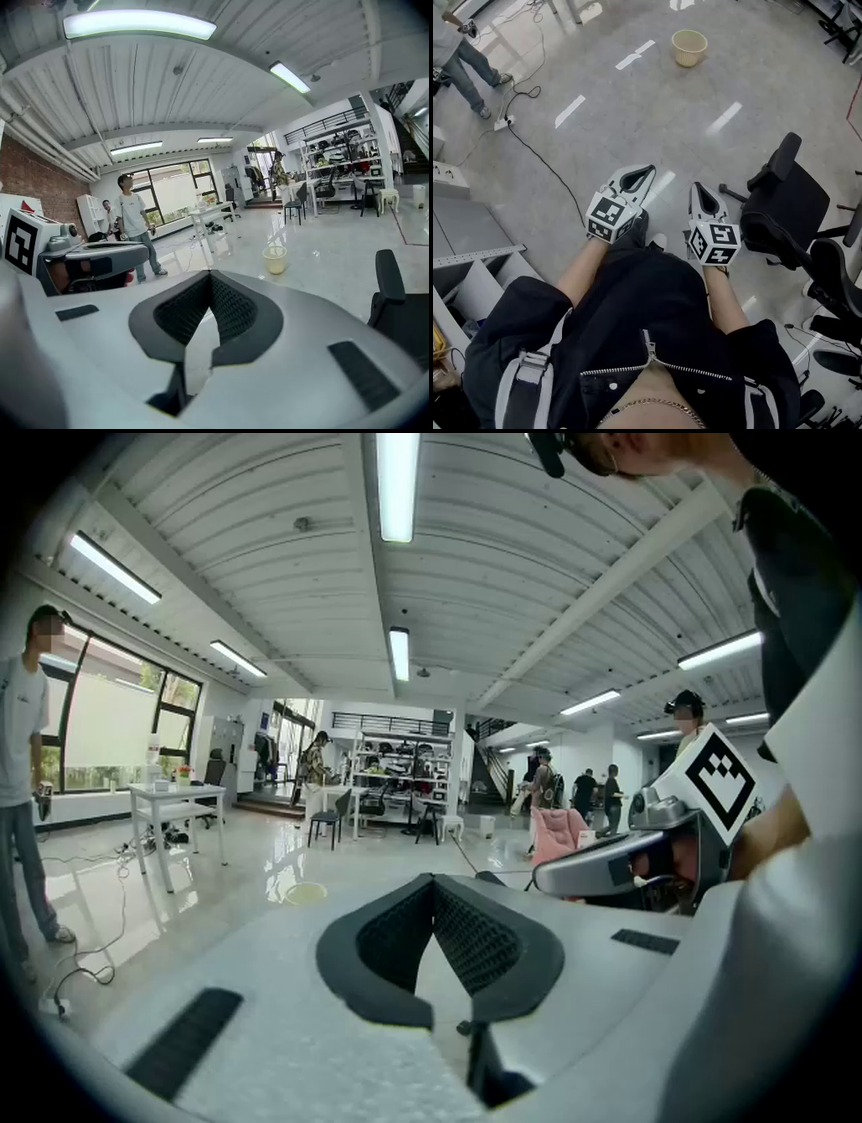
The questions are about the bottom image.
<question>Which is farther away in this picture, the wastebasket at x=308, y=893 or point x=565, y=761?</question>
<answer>point x=565, y=761</answer>
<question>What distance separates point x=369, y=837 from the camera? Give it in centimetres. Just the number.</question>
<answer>323.3</answer>
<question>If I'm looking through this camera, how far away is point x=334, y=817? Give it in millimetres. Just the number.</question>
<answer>2552</answer>
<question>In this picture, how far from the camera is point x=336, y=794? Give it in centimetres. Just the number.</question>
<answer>291.3</answer>
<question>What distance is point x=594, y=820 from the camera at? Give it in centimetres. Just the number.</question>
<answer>405.5</answer>
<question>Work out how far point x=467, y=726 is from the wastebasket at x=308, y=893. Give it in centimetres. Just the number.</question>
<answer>490.9</answer>
